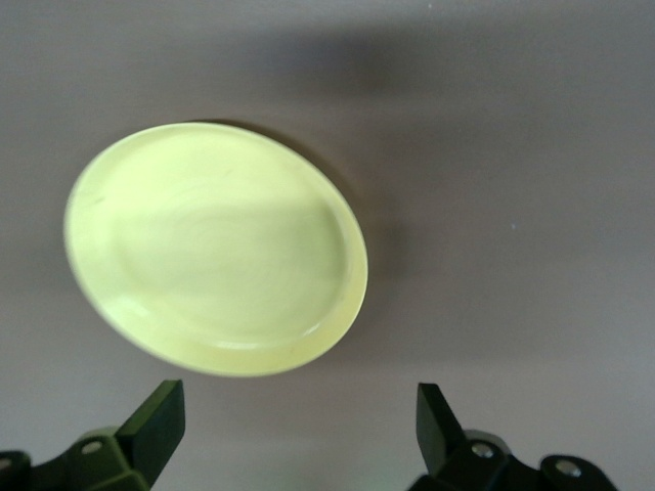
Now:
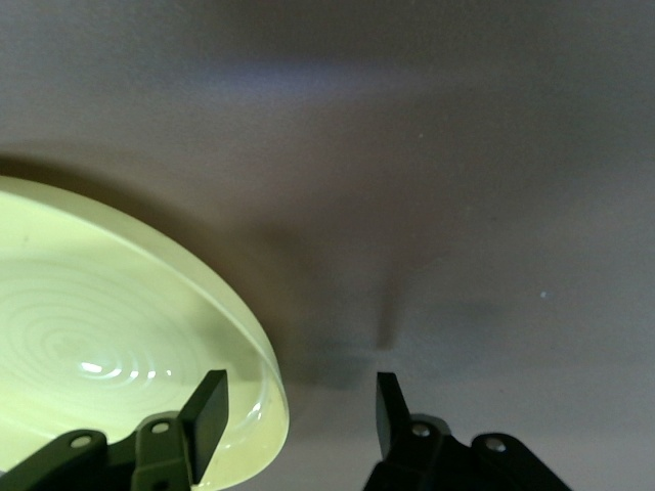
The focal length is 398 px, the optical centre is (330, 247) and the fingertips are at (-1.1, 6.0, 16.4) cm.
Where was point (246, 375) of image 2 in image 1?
[331, 273]
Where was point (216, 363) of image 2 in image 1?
[313, 259]
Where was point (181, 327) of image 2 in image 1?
[294, 224]
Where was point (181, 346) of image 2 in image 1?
[291, 241]
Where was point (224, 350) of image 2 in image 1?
[321, 245]
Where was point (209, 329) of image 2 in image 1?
[315, 223]
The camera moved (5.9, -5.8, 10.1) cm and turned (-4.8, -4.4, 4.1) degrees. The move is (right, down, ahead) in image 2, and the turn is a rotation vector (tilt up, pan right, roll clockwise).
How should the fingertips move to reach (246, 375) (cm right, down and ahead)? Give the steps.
Match in image 1: (331, 273)
Lens distortion: small
Corrected for the turn = (331, 273) rotated by (4.8, 4.4, -4.1) degrees = (362, 238)
Shift in y = 238 − 375 = -137 px
Pixels from centre = 238 − 247 = -9 px
Depth = (focal length × move down − pixels from centre × move ahead) ÷ shift = (398 × (-5.8) − (-9) × 10.1) ÷ (-137) = (-2308.4 − (-90.9)) ÷ (-137) = -2217.5 ÷ (-137) = 16.2 cm
Right of the camera = (x − centre x) × depth ÷ focal length = (246 − 330) × 16.2 ÷ 398 = -3.4 cm
Down from the camera = (y − centre y) × depth ÷ focal length = (375 − 247) × 16.2 ÷ 398 = 5.2 cm
From the fingertips = (right, down, depth) − fingertips = (-3.4, 5.2, 16.2) − (-1.1, 6.0, 16.4) = (-2.3, -0.8, -0.2) cm
Would the fingertips close on that exact spot? maybe
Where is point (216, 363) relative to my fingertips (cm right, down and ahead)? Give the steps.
Match in image 1: (313, 259)
Lens distortion: small
Corrected for the turn = (313, 259) rotated by (4.8, 4.4, -4.1) degrees = (343, 226)
Shift in y = 226 − 363 = -137 px
Pixels from centre = 226 − 247 = -21 px
Depth = (focal length × move down − pixels from centre × move ahead) ÷ shift = (398 × (-5.8) − (-21) × 10.1) ÷ (-137) = (-2308.4 − (-212.1)) ÷ (-137) = -2096.3 ÷ (-137) = 15.3 cm
Right of the camera = (x − centre x) × depth ÷ focal length = (216 − 330) × 15.3 ÷ 398 = -4.4 cm
Down from the camera = (y − centre y) × depth ÷ focal length = (363 − 247) × 15.3 ÷ 398 = 4.5 cm
From the fingertips = (right, down, depth) − fingertips = (-4.4, 4.5, 15.3) − (-1.1, 6.0, 16.4) = (-3.3, -1.5, -1.1) cm
Would the fingertips close on that exact spot? maybe
